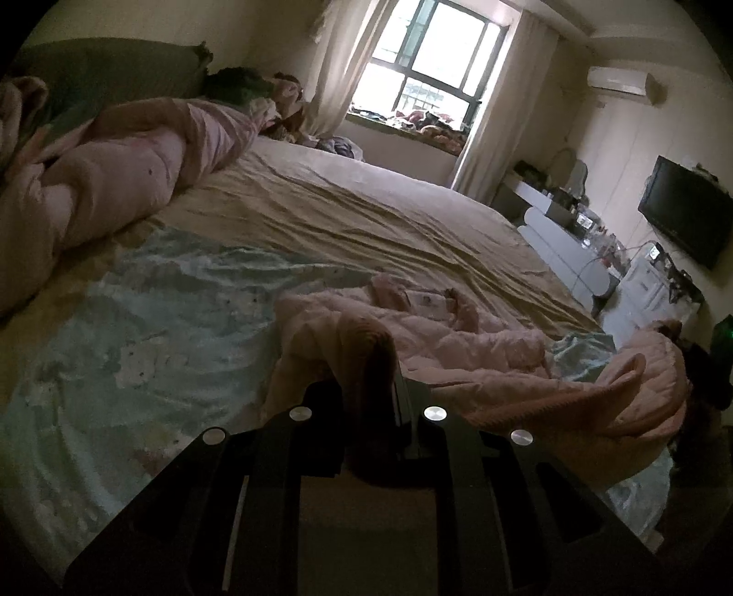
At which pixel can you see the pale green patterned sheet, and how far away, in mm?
(138, 321), 329 mm

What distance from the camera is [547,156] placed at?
7.650ft

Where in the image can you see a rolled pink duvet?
(115, 184)

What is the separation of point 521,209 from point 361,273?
2.501m

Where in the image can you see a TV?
(687, 220)

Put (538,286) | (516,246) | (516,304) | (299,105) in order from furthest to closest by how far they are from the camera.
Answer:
(299,105)
(516,246)
(538,286)
(516,304)

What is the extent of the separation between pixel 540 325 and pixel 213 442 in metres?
0.803

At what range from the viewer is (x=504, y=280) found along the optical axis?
0.795 meters

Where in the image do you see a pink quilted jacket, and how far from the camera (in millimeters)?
[458,339], 420 millimeters

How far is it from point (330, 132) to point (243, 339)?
7.614 feet

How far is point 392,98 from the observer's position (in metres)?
2.672

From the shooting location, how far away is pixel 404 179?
4.801 feet

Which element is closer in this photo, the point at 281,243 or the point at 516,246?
the point at 281,243

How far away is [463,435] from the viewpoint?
6.8 centimetres

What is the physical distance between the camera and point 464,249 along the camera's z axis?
87.5 centimetres

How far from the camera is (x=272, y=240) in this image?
0.598 m

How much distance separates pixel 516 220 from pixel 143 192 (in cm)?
286.0

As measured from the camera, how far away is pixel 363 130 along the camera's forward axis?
7.817 ft

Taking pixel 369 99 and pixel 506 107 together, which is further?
pixel 369 99

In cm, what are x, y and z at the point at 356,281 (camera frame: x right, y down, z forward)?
(-2.0, -1.9, 55.9)

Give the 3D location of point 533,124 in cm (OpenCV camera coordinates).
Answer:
(173.5, -172.5, 215.8)
